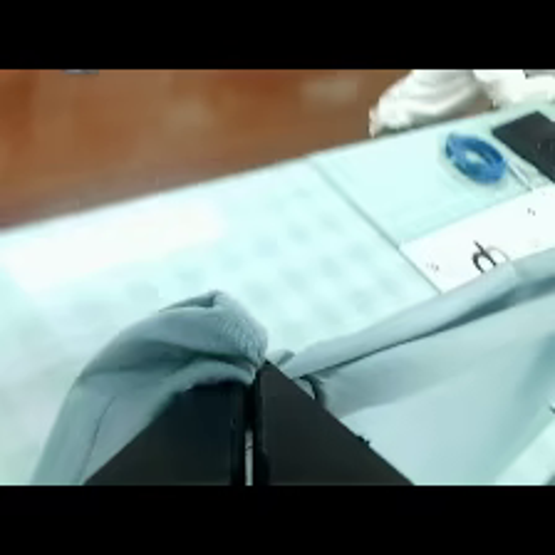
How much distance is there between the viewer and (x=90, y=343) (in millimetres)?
711

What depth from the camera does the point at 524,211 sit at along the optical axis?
1.234 m

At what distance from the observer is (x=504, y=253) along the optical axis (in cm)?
110.2

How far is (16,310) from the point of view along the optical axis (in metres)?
0.706

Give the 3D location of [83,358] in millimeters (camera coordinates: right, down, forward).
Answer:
(-205, 83, 696)

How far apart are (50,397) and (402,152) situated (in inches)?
35.12

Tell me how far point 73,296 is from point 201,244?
0.697 ft

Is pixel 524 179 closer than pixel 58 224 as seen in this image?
No

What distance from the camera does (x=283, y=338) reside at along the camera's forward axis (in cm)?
81.1

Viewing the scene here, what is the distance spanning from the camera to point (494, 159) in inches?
50.42

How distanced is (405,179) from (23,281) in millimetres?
752

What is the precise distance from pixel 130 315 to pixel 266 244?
26.3 centimetres

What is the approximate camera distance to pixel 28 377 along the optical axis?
0.654 meters

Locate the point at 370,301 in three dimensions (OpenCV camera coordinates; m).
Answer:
(0.173, 0.022, 0.920)

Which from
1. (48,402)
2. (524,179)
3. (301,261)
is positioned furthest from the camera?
(524,179)

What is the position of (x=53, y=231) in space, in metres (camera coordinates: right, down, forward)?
(-0.279, -0.075, 0.809)

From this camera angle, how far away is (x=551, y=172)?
1316 millimetres

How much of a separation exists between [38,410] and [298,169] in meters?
0.646

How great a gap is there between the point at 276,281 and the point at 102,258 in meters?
0.250

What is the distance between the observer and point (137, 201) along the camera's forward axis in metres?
0.895

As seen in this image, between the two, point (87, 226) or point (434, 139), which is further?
point (434, 139)

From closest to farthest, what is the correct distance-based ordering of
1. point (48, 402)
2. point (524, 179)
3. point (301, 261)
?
1. point (48, 402)
2. point (301, 261)
3. point (524, 179)

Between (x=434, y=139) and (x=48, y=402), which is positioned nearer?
(x=48, y=402)
